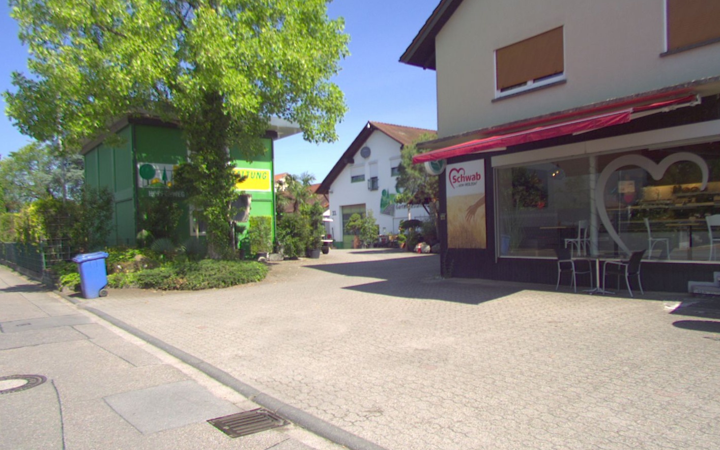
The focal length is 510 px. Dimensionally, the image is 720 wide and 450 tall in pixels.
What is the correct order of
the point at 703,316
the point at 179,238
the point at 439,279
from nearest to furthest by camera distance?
the point at 703,316 → the point at 439,279 → the point at 179,238

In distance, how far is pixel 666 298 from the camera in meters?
8.02

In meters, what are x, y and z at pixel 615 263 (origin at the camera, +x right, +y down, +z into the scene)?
(5.18, 0.77, 10.15)

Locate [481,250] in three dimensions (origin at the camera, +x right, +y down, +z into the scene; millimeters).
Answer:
(3172, 658, 13173)

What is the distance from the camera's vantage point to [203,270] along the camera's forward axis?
45.7ft

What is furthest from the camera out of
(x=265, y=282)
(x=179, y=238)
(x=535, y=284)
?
(x=179, y=238)

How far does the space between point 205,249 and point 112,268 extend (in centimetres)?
251

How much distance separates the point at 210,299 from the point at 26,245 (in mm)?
15190

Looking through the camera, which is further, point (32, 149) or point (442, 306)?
point (32, 149)

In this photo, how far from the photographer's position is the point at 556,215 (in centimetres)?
1419

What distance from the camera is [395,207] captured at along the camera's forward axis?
130ft

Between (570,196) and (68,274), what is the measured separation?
46.2 ft

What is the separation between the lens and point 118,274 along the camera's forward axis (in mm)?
14011

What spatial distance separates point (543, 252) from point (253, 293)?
6.71 meters

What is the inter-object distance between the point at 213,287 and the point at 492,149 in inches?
305

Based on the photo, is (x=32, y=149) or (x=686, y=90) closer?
(x=686, y=90)

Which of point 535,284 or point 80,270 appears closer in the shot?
point 535,284

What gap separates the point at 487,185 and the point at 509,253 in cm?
179

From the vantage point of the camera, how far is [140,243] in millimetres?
15886

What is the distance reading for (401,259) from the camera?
66.8 feet

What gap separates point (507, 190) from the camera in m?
12.9

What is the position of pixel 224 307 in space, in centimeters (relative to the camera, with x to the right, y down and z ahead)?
(-252, 149, 947)

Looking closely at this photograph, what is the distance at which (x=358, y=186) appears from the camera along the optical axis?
142 feet
